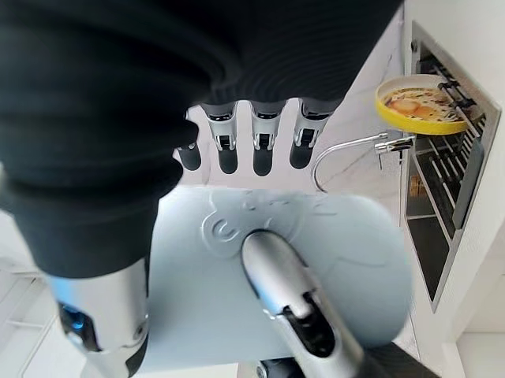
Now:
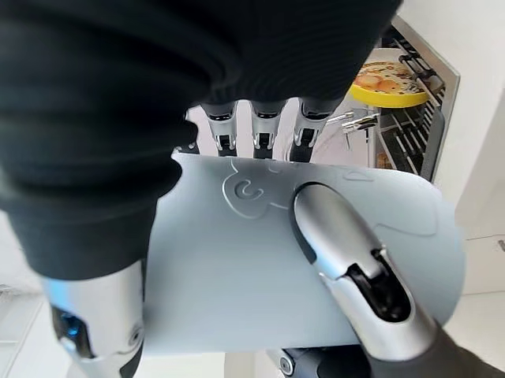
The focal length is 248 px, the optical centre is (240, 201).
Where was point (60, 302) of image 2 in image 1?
on the gripper
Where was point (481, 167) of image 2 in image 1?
out of view
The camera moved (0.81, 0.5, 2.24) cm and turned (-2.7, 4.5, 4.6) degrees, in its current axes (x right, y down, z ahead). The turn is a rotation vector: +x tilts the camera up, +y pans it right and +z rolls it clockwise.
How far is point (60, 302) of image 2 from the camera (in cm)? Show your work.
In image 1: it moves with the camera, so can't triangulate
Depth by eye ≈ 6.8 cm
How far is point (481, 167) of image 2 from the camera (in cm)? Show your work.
In image 1: out of view, so can't triangulate
Depth by eye ≈ 38.7 cm
